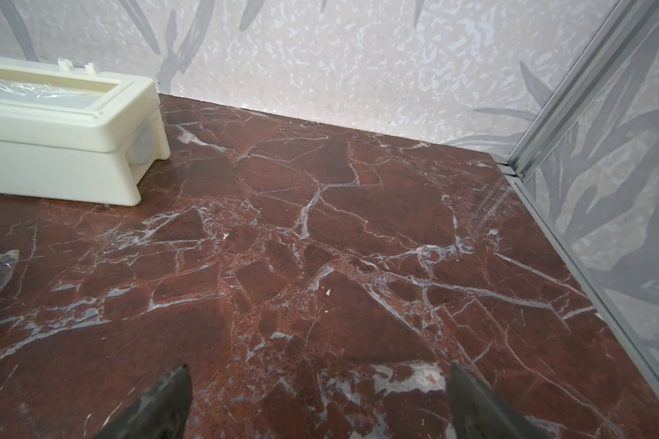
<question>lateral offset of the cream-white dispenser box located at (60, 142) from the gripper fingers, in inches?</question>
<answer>left 7.4 in</answer>
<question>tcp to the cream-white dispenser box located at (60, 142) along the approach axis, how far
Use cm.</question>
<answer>12.9 cm</answer>
